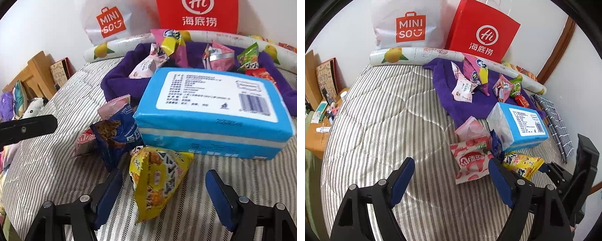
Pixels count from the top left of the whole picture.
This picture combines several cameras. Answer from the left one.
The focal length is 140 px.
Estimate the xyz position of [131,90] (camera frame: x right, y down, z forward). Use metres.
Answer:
(-0.026, -0.046, 0.209)

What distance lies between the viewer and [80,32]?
514mm

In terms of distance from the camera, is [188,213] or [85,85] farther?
[85,85]

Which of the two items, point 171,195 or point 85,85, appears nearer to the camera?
point 171,195

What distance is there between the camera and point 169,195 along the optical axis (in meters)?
0.098

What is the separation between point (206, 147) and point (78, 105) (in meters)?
0.255

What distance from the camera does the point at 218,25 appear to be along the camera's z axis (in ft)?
0.934

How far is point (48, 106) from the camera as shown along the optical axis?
0.312 meters

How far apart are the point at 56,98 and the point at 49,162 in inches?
8.81

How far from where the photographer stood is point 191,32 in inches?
11.55

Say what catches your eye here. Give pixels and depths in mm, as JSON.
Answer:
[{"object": "blue box", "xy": [213, 112], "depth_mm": 104}, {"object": "dark blue pack", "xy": [118, 135], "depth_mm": 141}, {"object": "yellow pack", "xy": [159, 180], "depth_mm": 85}]

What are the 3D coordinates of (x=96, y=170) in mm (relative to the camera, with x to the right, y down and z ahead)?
(-65, 59, 154)

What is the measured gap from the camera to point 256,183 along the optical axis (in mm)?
102

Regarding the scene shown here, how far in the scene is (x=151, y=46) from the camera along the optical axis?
0.315 meters

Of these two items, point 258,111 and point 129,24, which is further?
point 129,24

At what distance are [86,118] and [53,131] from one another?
11.9 centimetres

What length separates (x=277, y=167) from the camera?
0.340ft

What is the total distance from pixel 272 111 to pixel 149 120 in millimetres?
118
